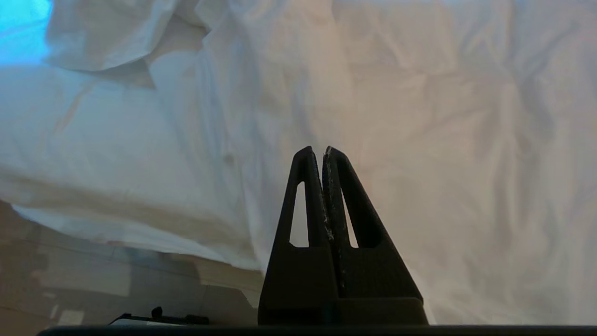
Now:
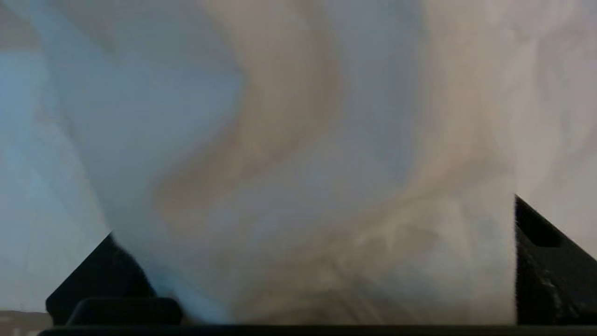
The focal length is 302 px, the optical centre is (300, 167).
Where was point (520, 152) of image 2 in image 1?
[416, 122]
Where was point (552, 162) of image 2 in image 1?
[434, 128]
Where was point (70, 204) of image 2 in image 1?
[171, 133]
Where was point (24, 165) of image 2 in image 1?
[152, 112]
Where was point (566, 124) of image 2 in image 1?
[445, 113]
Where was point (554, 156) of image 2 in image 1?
[435, 125]
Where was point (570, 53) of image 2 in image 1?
[454, 82]
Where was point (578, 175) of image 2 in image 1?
[449, 137]
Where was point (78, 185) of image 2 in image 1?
[184, 113]
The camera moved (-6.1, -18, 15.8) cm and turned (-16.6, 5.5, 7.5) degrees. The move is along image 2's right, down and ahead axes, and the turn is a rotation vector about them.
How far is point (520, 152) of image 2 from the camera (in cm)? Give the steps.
In image 1: (416, 122)
Lens distortion: small
Without the rotation = (416, 122) rotated by (16.6, -5.5, -7.5) degrees = (380, 15)
Parallax in x = 380 − 520 = -140 px
Pixels from centre = 380 − 300 = 80 px
Depth = (focal length × move right − pixels from centre × move ahead) / parallax = (302 × (-6.1) − 80 × 15.8) / (-140) = (-1842.2 − 1264) / (-140) = -3106.2 / (-140) = 22.2 cm
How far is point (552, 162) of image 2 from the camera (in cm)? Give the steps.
In image 1: (434, 128)
Lens distortion: small
Without the rotation = (434, 128) rotated by (16.6, -5.5, -7.5) degrees = (399, 19)
Parallax in x = 399 − 552 = -153 px
Pixels from centre = 399 − 300 = 99 px
Depth = (focal length × move right − pixels from centre × move ahead) / parallax = (302 × (-6.1) − 99 × 15.8) / (-153) = (-1842.2 − 1564.2) / (-153) = -3406.4 / (-153) = 22.3 cm
